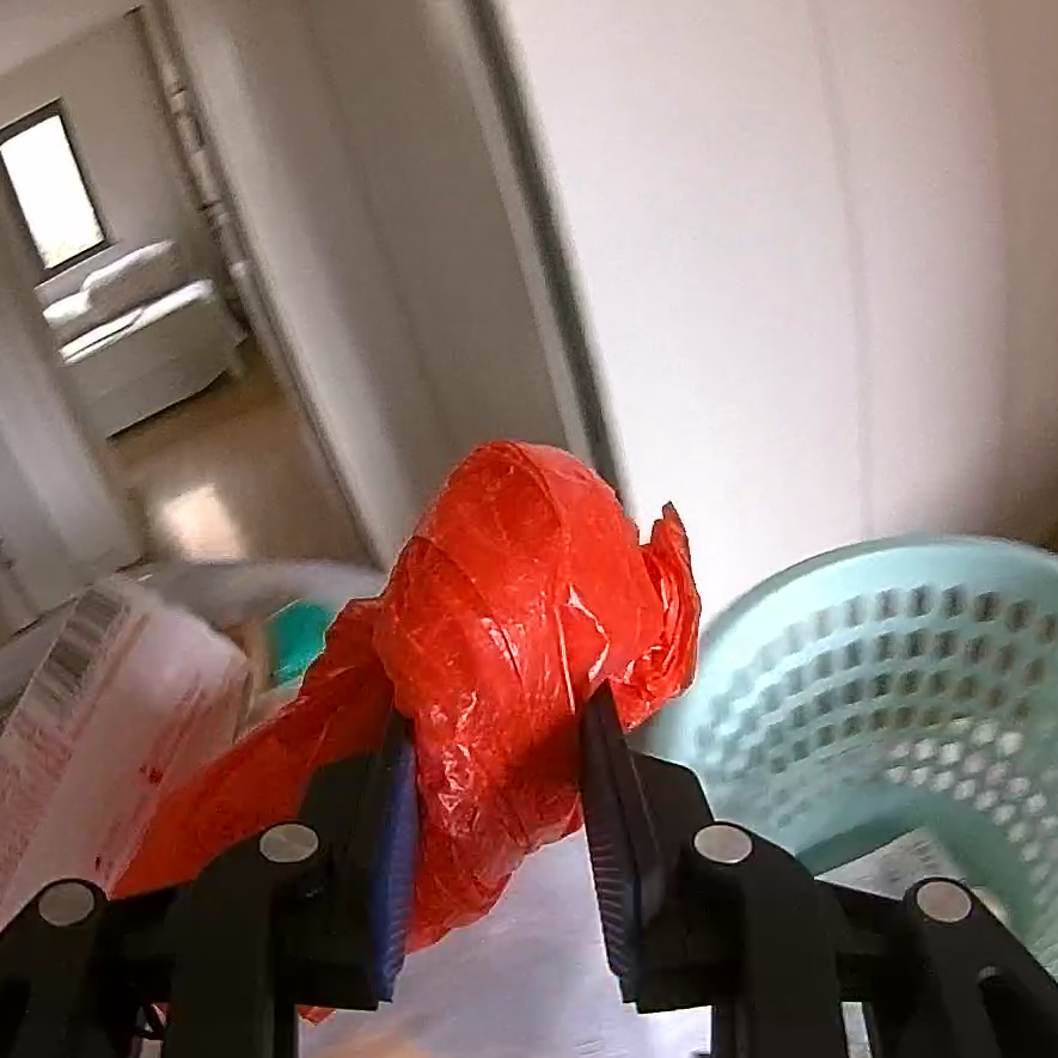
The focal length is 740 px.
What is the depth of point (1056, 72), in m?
0.714
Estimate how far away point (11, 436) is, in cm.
196.3
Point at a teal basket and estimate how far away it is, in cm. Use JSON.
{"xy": [988, 708], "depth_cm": 36.8}
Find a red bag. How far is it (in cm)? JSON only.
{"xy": [518, 636], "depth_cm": 10.4}
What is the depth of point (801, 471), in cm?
78.2
